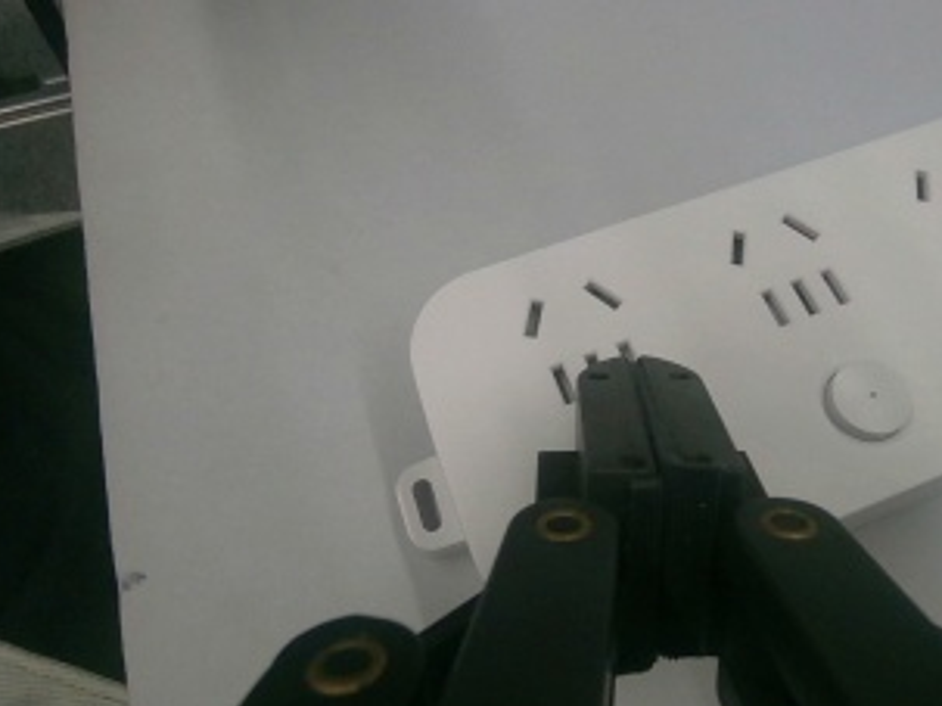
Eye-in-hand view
(1) Must the power strip go left or right to be in the horizontal centre of the picture?
Solution: Left.
(2) Toward the round switch button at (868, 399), does the power strip need to move up or down in the image?
Solution: Down.
(3) Tell me: right or left, which way does the round switch button have to move to be centred across the width of the photo?
Solution: Left.
